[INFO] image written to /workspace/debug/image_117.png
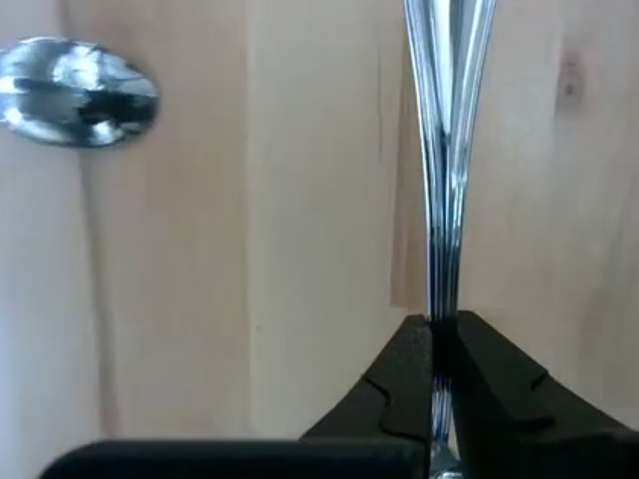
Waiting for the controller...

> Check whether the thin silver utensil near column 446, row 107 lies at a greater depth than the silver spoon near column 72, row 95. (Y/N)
N
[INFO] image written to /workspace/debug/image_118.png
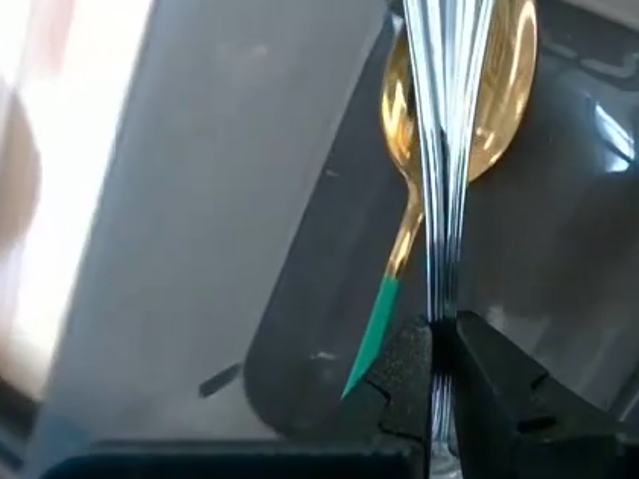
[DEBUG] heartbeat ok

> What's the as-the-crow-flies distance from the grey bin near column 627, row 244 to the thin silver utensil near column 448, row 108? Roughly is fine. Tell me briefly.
Straight line: 0.08 m.
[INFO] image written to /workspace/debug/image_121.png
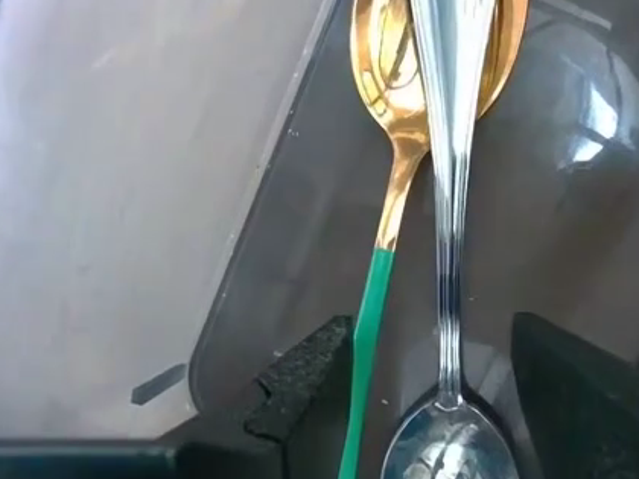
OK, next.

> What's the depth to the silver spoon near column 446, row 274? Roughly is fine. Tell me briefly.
0.13 m.
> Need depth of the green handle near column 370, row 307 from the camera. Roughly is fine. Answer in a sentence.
The green handle near column 370, row 307 sits about 0.14 m away.
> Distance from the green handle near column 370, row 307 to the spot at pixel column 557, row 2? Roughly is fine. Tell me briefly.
Roughly 0.10 m.
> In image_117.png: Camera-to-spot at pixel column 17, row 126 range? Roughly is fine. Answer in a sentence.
Its depth is about 0.16 m.
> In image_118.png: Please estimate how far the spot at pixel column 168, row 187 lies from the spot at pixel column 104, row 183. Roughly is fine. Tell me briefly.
roughly 0.03 m
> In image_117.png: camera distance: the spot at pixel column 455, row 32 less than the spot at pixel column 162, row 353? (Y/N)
Y
